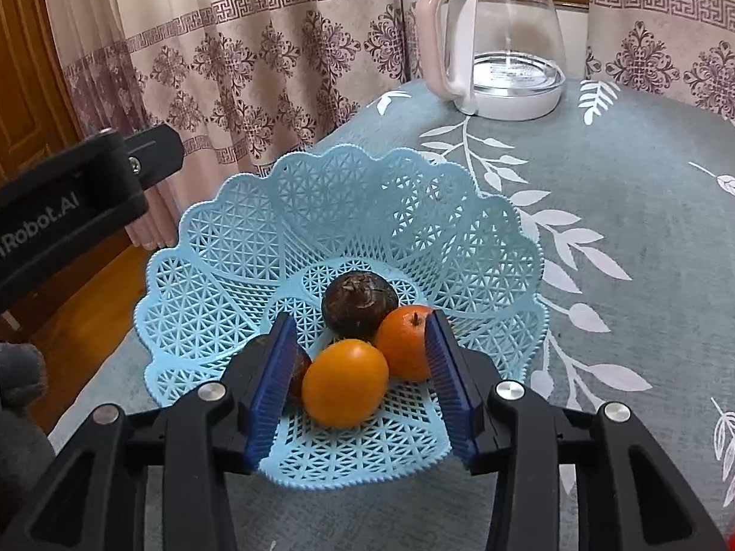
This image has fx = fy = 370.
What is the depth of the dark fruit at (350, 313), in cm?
21.0
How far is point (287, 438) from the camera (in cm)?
15.0
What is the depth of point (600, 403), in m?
0.149
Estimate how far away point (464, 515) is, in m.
0.124
